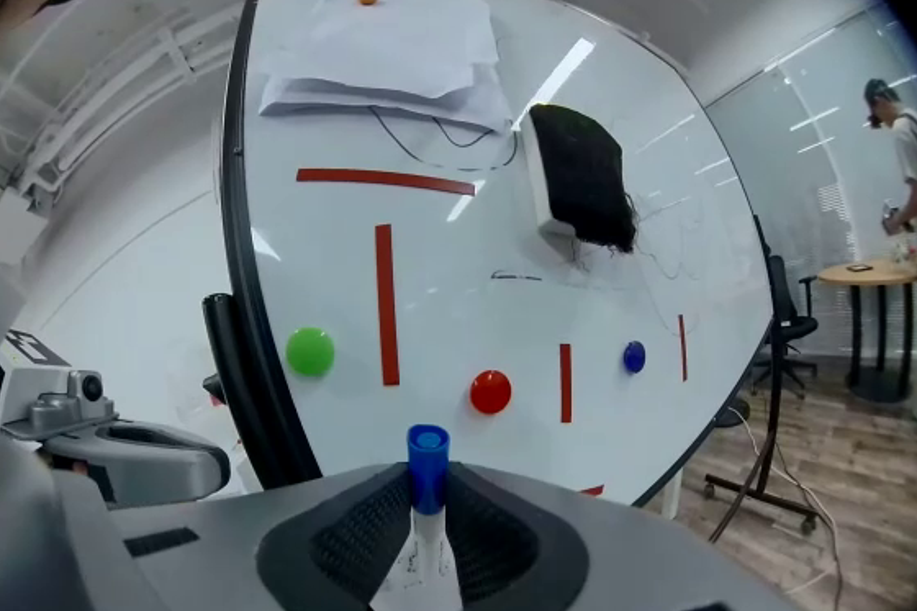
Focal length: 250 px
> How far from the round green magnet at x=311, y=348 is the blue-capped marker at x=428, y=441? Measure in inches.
3.4 inches
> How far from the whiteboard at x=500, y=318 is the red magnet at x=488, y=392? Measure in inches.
2.1 inches
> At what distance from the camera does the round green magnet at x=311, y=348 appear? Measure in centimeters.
13.8 centimeters
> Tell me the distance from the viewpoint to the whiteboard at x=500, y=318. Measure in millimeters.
171 millimeters
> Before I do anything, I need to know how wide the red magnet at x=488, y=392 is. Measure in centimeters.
2.9 centimeters
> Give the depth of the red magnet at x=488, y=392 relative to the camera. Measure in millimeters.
162 millimeters
